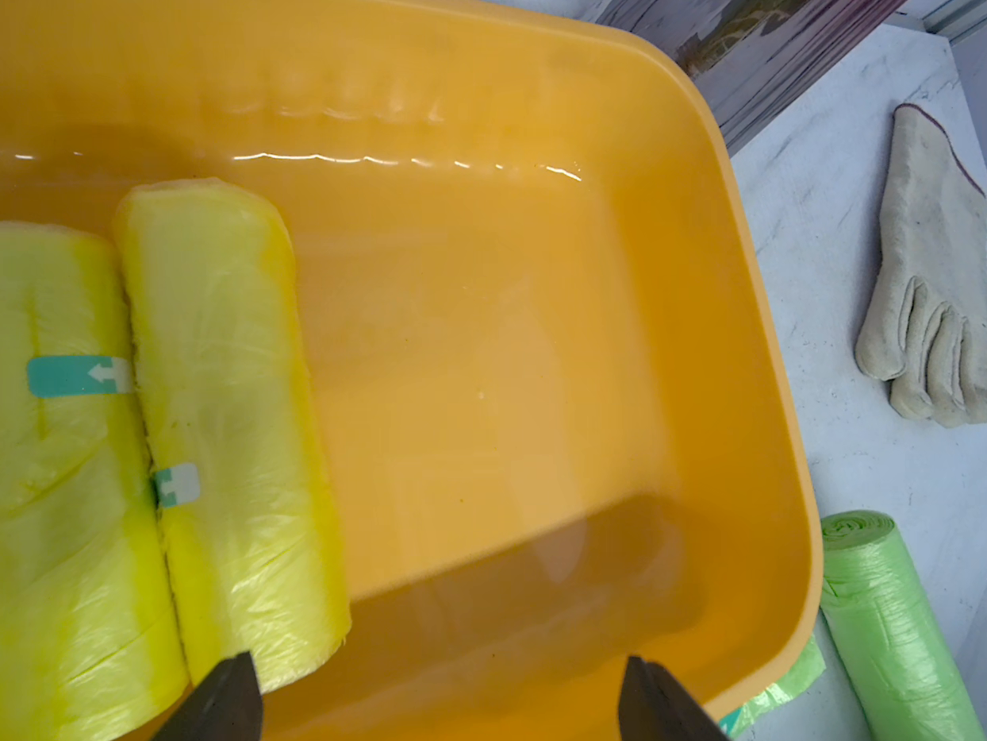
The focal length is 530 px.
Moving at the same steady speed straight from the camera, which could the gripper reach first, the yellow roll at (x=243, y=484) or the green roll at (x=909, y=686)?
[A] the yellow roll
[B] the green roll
[A]
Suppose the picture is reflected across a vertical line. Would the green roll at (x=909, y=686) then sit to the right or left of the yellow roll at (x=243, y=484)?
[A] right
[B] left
[B]
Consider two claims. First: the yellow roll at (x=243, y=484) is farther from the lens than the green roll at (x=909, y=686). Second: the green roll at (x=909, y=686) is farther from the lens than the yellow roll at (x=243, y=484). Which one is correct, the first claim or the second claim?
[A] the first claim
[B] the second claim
[B]
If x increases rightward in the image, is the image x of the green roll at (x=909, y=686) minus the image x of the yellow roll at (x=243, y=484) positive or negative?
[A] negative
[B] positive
[B]
